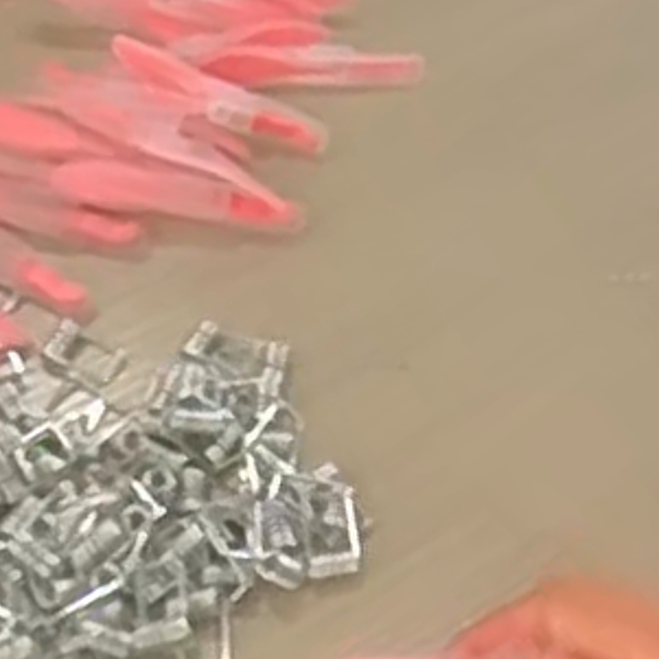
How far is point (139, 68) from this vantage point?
462mm

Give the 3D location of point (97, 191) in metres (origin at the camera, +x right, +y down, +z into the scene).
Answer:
(-0.073, -0.044, 0.446)

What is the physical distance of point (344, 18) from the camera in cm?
49.3

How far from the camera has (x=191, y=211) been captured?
0.444 meters

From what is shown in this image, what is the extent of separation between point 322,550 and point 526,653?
9.5cm

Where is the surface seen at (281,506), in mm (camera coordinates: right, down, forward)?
(-13, 47, 385)

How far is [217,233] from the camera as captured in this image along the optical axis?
446mm

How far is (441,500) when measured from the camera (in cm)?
39.5

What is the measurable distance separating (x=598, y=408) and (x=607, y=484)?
2.5cm

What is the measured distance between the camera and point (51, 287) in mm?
434

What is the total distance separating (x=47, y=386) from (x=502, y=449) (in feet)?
0.439

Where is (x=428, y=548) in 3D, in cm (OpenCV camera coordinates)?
(2.7, 5.8, 38.5)

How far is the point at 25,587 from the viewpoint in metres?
0.371

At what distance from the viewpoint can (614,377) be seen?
0.419 meters

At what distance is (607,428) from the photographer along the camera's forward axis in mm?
411

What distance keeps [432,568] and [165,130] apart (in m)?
0.164
